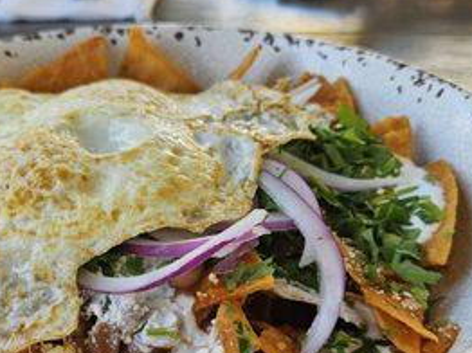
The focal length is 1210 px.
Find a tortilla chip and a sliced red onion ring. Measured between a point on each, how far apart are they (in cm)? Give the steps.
Tortilla chip: at (386, 299), depth ≈ 36.7 cm
Sliced red onion ring: at (175, 265), depth ≈ 35.9 cm
Gap across the image ≈ 6.5 cm
Depth gap = 36.7 − 35.9 = 0.8 cm
Distance = √(gap across the image² + depth gap²) = √(6.5² + 0.8²) = 6.5 cm
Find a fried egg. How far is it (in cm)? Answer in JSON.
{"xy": [76, 199], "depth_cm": 36.7}
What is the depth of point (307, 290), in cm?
37.1
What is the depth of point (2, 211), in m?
0.365
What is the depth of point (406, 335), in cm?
36.2
